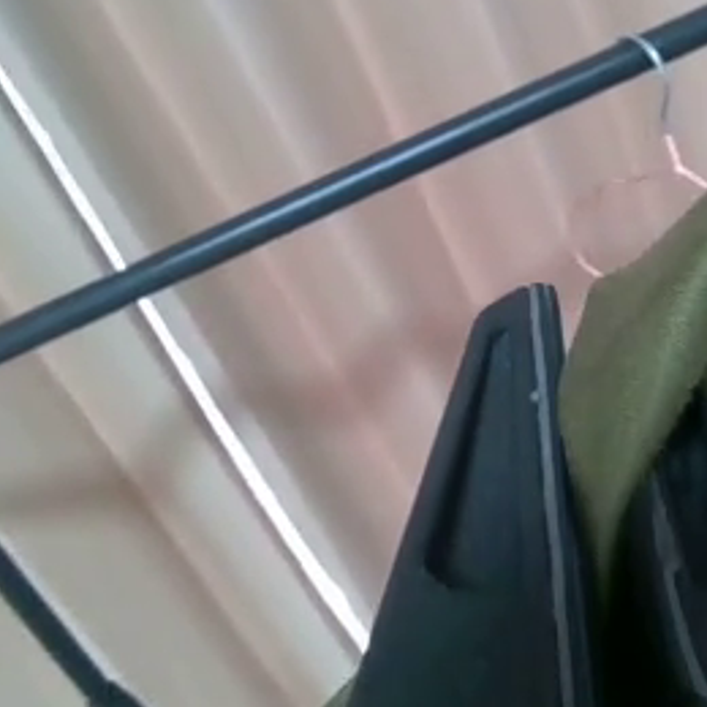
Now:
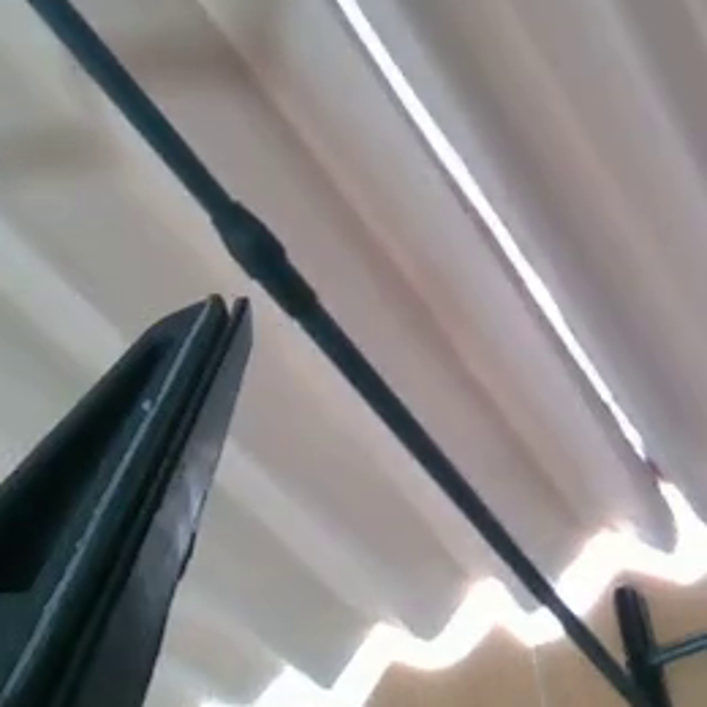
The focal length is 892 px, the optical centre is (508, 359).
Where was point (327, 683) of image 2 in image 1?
out of view
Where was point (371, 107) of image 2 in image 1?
[251, 539]
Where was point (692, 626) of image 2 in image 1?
out of view
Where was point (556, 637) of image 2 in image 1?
out of view
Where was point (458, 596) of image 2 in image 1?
out of view
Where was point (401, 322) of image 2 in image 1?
out of view
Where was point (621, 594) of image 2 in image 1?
out of view
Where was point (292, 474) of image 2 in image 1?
out of view
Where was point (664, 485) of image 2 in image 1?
out of view
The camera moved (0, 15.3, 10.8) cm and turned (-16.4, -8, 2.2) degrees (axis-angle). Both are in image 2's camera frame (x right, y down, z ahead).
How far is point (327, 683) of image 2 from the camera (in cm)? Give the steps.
Same point in image 1: out of view, so can't triangulate
Depth ≈ 130.5 cm
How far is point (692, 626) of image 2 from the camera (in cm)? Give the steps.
Same point in image 1: out of view, so can't triangulate
Depth ≈ 112.2 cm
